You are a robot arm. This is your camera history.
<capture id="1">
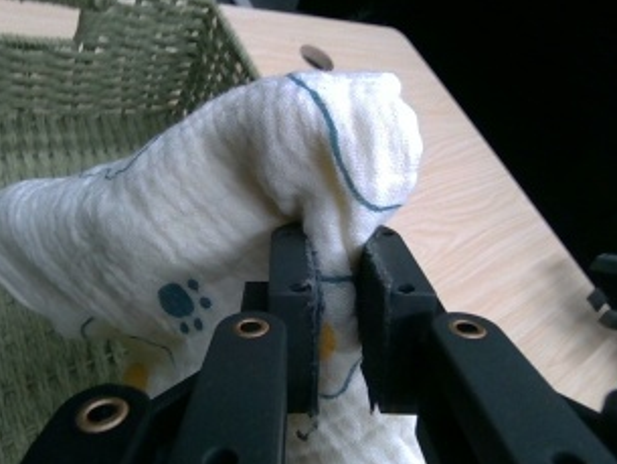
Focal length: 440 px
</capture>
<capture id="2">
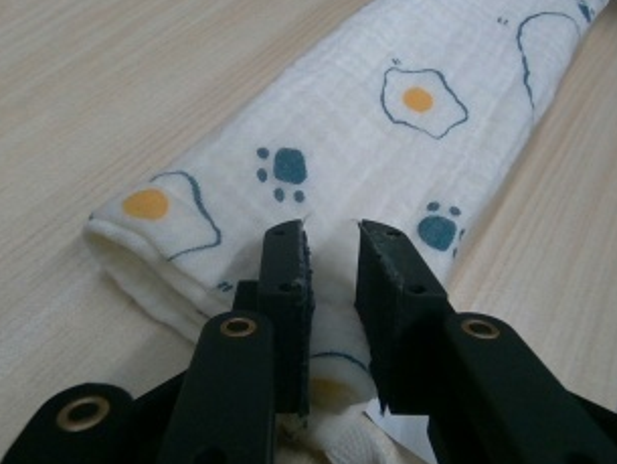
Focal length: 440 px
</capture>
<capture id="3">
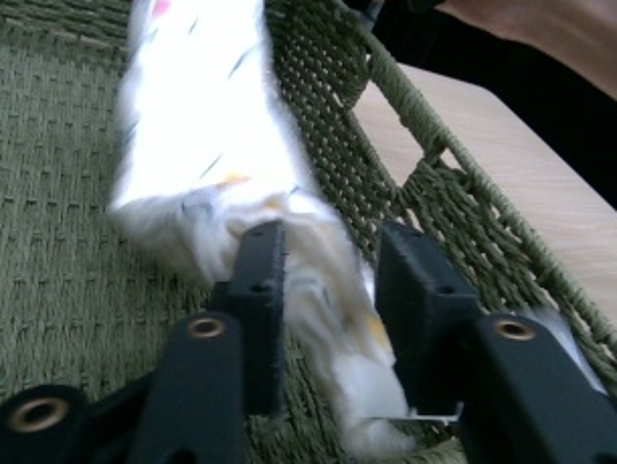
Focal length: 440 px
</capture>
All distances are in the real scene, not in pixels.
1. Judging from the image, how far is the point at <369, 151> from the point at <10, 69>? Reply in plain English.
The direct distance between the point at <369, 151> and the point at <10, 69> works out to 25.8 cm.
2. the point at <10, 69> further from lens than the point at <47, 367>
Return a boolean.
true
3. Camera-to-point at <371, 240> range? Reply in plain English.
The camera's distance to the point at <371, 240> comes out to 27.7 cm.
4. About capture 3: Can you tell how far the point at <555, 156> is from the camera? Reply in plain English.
The scene depth at the point at <555, 156> is 66.7 cm.
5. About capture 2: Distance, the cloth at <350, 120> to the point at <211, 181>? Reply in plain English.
Straight-line distance, the cloth at <350, 120> to the point at <211, 181>: 5.0 cm.
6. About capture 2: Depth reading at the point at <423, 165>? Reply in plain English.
Seen from the camera, the point at <423, 165> lies at a depth of 13.0 cm.
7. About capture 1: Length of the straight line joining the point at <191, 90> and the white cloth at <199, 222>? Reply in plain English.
The 3D distance between the point at <191, 90> and the white cloth at <199, 222> comes to 26.9 cm.
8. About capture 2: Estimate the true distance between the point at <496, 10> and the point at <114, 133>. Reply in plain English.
As the crow flies, the point at <496, 10> to the point at <114, 133> is 15.6 cm.
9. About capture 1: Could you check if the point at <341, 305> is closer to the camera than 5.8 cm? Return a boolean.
false
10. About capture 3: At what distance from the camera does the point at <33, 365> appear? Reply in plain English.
The camera's distance to the point at <33, 365> comes out to 18.1 cm.
